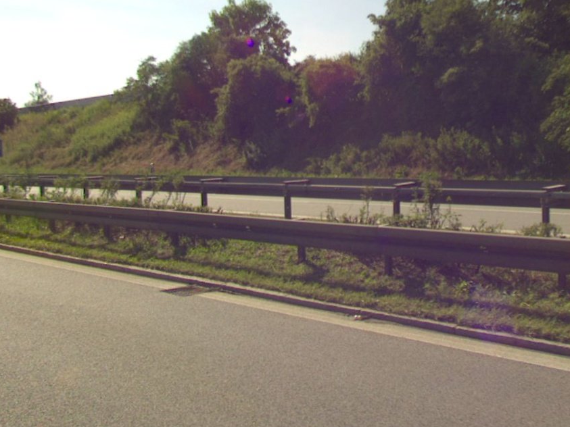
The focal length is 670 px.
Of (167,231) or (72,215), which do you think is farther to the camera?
(72,215)

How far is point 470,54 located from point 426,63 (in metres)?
2.80

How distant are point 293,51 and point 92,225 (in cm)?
3988

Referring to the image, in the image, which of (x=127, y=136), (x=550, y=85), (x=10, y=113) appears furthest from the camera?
(x=10, y=113)

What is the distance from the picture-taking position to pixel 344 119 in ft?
109

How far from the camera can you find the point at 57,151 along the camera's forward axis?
177ft

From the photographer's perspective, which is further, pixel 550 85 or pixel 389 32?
pixel 389 32

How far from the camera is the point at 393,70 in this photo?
30.0m

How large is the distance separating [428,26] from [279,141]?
10198 mm

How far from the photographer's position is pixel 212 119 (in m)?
43.0

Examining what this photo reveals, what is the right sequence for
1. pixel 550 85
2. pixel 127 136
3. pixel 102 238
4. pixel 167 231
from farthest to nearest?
pixel 127 136
pixel 550 85
pixel 102 238
pixel 167 231

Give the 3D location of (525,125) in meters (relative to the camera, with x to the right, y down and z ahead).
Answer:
(9.20, -3.27, 25.18)

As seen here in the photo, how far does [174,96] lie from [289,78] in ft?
29.1

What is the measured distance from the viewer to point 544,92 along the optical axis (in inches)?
948

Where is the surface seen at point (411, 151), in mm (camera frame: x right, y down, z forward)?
(5308, -2528, 27842)

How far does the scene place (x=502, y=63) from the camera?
26.1m

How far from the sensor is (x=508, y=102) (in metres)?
25.6

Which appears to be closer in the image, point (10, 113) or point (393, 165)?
point (393, 165)

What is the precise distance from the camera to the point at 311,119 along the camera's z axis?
32.4 meters

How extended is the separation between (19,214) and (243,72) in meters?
24.4

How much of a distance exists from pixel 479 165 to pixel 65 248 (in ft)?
57.7

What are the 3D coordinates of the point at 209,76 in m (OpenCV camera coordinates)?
(-4.96, -8.81, 44.10)

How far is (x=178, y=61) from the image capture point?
45.8 m
